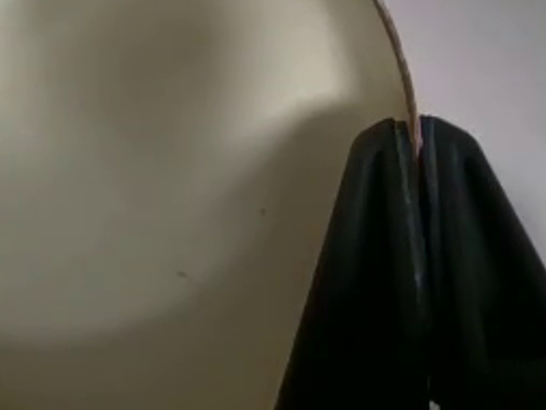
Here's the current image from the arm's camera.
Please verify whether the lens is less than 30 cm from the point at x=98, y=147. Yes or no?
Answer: yes
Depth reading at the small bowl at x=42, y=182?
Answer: 16.4 cm
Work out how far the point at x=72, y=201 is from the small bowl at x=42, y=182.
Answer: 0.8 cm
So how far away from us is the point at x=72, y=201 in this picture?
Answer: 16.3 cm
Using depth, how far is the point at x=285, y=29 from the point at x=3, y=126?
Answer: 6.8 cm
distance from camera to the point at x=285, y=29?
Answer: 14.7 cm
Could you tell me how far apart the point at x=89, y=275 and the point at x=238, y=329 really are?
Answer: 3.5 cm
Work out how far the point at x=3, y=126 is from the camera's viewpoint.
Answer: 16.6 cm
